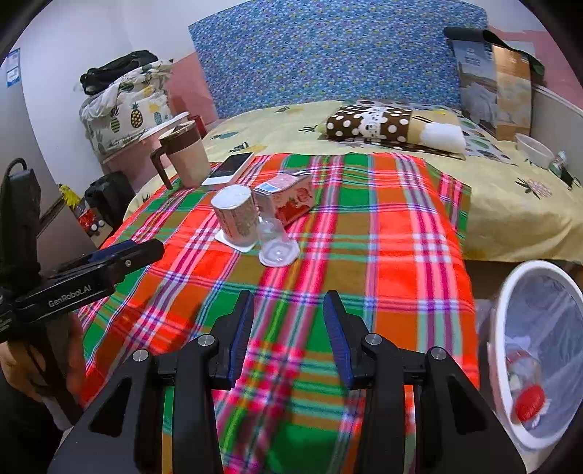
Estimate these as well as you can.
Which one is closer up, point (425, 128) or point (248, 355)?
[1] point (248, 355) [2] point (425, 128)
1

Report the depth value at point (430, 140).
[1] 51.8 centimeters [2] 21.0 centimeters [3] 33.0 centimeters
1

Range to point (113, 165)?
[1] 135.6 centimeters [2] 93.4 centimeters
2

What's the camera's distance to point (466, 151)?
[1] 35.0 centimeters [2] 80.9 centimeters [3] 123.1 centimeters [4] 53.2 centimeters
4

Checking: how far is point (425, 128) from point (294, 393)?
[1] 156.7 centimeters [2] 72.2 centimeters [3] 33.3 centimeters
2

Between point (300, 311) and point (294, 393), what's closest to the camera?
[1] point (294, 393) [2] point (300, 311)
1

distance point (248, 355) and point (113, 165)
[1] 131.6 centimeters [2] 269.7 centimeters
1

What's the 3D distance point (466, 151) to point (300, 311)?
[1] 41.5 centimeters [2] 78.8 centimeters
2

